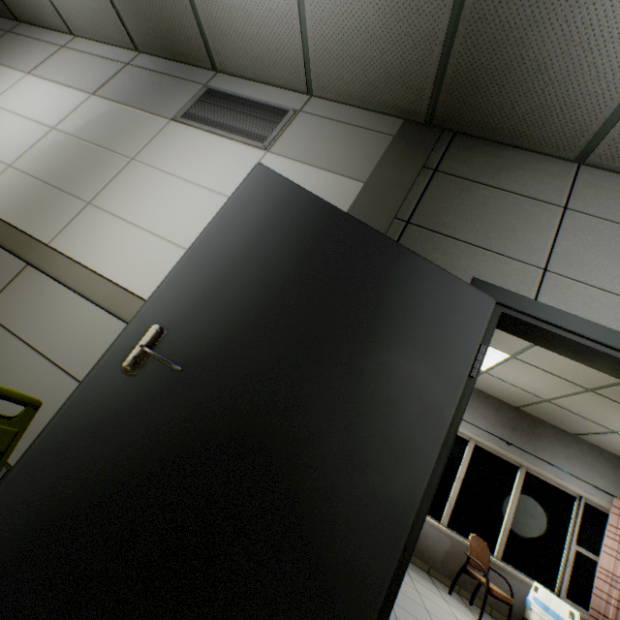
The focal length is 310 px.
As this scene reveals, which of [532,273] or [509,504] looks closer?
[532,273]

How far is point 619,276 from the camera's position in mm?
1697

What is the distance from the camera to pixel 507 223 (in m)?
1.91

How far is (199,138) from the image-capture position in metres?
2.53

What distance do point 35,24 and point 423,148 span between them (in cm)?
475

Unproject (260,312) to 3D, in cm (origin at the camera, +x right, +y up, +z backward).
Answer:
(-23, -1, -141)

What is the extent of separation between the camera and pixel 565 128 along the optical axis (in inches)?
74.5

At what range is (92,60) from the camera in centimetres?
320

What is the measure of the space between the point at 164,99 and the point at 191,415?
291cm

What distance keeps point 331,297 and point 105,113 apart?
2913 mm

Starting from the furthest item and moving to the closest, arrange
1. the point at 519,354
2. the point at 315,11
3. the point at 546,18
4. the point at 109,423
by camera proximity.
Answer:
1. the point at 519,354
2. the point at 315,11
3. the point at 546,18
4. the point at 109,423

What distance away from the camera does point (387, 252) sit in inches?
62.7

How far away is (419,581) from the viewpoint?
14.4 feet

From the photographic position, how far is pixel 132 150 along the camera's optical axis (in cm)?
255

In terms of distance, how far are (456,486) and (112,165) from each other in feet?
22.8

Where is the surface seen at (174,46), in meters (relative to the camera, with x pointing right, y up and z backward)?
(-1.24, 2.42, -2.85)

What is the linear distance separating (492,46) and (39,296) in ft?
10.4

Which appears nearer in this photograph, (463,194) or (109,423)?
(109,423)

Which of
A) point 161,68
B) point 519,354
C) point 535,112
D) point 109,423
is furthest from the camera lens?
point 519,354

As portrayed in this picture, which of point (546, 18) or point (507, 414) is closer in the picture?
point (546, 18)

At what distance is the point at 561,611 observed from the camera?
3922mm

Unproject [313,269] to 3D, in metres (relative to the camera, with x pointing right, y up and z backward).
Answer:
(0.02, 0.20, -1.51)

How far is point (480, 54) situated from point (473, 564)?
6.35 m
